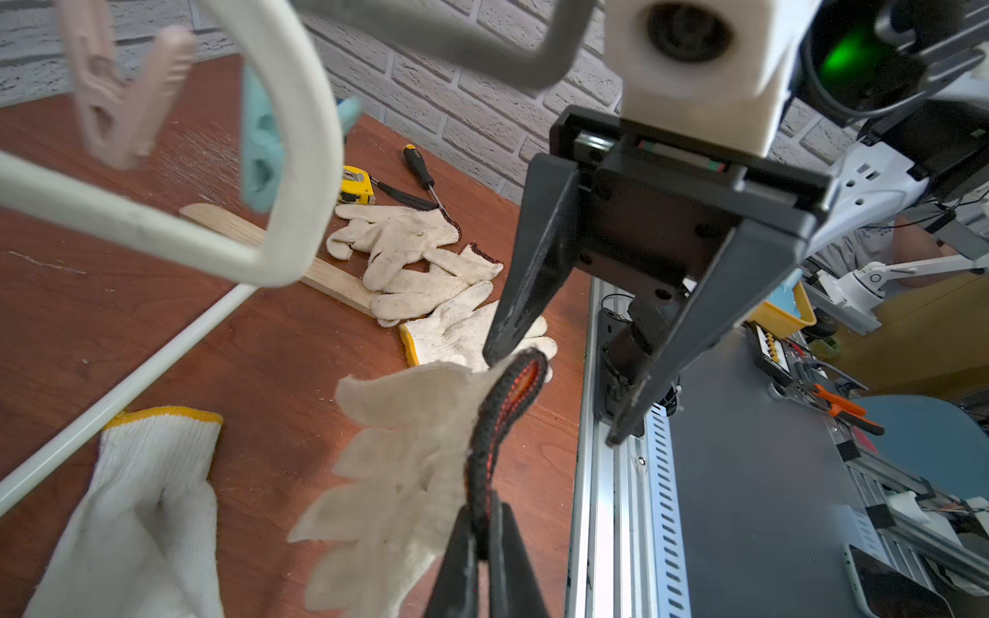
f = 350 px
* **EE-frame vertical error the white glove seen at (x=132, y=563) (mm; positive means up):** -123
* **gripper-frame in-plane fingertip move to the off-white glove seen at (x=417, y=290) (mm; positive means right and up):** -85, -76
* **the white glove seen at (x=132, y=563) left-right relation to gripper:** left
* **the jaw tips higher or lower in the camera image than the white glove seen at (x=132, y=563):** higher
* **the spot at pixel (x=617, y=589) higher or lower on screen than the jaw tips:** lower
